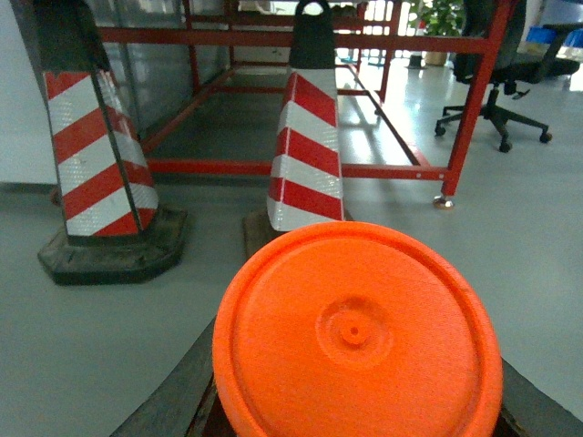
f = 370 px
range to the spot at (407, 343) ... 0.063 m.
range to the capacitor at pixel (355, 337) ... 0.064 m.
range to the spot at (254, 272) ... 0.068 m.
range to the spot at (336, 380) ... 0.062 m.
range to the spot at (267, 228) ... 1.146 m.
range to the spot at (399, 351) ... 0.063 m.
